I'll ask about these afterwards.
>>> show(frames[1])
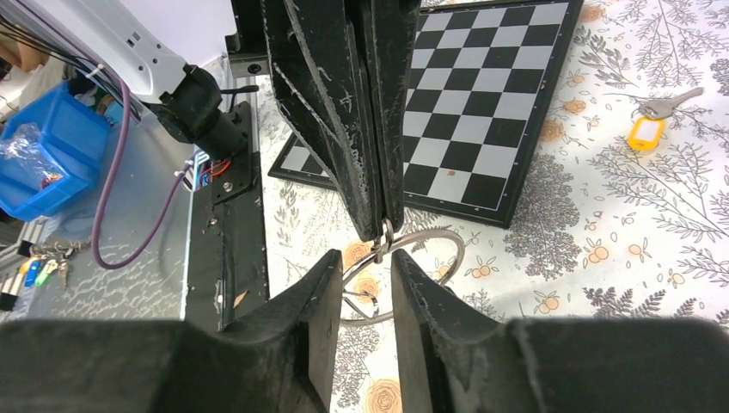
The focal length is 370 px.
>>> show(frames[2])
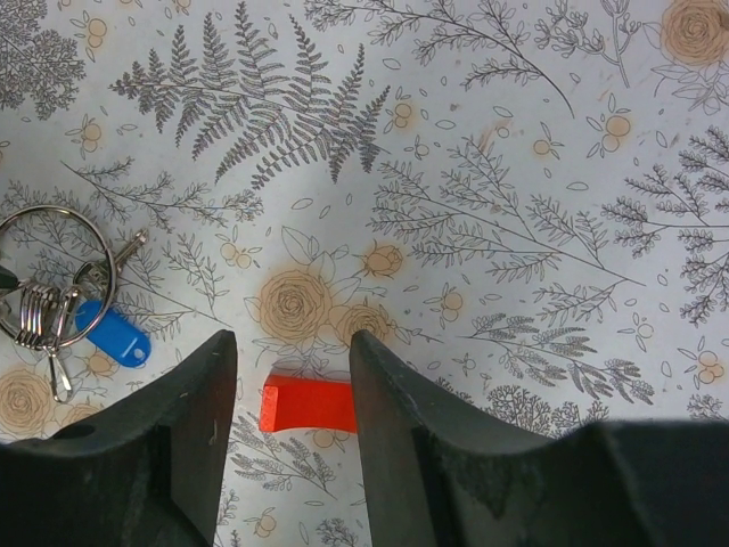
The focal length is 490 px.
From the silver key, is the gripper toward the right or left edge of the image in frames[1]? left
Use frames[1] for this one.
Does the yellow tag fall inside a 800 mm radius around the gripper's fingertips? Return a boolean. True
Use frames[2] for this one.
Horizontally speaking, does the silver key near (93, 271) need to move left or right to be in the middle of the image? right
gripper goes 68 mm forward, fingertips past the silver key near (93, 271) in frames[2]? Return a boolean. False
